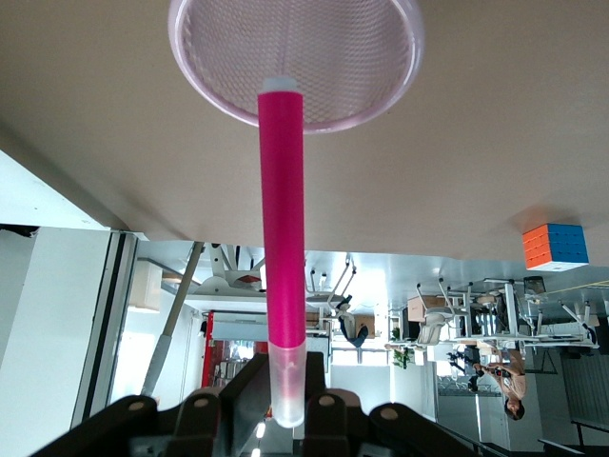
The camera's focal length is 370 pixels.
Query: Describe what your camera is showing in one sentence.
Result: An upside-down view of a large indoor room shows a pink-handled mesh net close to a black gripper, with an orange and blue box, metal-framed equipment and a person in the background.
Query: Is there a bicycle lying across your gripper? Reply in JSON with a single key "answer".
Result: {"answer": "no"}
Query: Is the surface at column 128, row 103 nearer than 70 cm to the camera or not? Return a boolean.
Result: true
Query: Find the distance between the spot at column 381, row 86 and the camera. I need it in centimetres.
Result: 15 cm
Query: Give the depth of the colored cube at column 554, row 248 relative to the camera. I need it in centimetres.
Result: 54 cm
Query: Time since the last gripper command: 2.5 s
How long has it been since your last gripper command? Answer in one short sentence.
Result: It has been 2.5 s since my last gripper command.
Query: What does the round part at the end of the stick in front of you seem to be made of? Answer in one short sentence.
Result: It seems to be made of fine mesh with a plastic rim.
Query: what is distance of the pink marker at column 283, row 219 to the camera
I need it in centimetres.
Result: 13 cm
